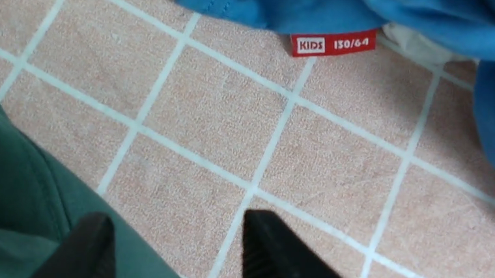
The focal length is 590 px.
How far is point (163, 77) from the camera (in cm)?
21.8
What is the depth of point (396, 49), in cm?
23.4
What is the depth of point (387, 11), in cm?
17.9
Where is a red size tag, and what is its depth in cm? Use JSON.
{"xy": [309, 43], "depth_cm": 22.0}
